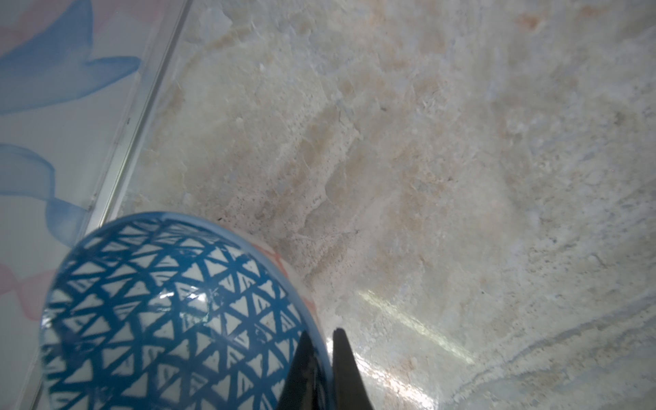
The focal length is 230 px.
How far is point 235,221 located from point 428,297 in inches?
4.69

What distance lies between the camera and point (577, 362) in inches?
5.26

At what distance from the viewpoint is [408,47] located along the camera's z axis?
0.115 meters

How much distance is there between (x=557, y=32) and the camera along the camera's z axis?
0.111 meters

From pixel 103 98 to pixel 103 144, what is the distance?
1.24 inches

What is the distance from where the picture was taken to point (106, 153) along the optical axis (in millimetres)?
171

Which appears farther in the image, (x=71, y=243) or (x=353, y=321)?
(x=71, y=243)

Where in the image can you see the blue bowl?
(169,311)

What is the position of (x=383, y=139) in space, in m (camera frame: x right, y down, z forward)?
(0.032, -0.035, 0.122)

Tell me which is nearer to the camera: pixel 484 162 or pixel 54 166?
pixel 484 162

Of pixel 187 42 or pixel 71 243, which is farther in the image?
pixel 71 243

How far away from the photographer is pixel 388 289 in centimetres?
13.3

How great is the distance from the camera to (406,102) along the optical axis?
0.119m

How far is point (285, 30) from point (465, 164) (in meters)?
0.114

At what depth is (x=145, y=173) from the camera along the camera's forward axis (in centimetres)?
13.1

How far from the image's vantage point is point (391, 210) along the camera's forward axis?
12.7 cm

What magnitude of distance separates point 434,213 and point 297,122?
0.288 ft

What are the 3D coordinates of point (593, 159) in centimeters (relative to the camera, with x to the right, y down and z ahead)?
(13.9, -2.5, 11.8)
